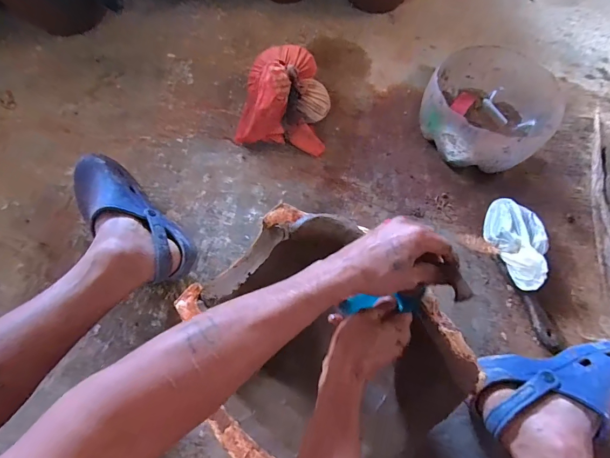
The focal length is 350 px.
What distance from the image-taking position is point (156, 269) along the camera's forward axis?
52.1 cm

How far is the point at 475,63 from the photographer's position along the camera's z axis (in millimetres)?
754

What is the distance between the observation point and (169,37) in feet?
2.834

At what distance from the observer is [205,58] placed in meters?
0.822

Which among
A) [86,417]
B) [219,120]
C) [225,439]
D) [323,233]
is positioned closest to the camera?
[86,417]

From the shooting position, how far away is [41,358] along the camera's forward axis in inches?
16.43

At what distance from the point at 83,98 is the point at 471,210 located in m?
0.829

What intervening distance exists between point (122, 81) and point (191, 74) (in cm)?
15.0

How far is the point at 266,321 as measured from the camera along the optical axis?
1.004 ft

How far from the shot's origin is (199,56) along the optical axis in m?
0.822

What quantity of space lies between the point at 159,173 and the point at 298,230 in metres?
0.375

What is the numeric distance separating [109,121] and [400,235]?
685mm

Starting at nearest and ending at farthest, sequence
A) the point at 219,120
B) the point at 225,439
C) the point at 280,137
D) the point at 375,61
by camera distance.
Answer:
the point at 225,439, the point at 280,137, the point at 219,120, the point at 375,61

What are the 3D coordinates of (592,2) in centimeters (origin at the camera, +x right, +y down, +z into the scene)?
(83.3, -65.6, 103.1)

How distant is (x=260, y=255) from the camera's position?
0.503m

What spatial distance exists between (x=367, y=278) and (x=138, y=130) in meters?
0.622

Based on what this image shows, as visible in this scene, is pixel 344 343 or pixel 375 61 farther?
pixel 375 61

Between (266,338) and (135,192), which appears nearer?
(266,338)

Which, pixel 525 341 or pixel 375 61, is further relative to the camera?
pixel 375 61

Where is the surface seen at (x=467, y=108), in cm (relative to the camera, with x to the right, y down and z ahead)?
(35.1, -25.9, 76.4)

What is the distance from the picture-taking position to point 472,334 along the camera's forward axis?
57.9 cm

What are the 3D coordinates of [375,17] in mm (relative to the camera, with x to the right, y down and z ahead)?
(181, -548, 915)

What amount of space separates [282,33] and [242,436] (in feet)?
2.837
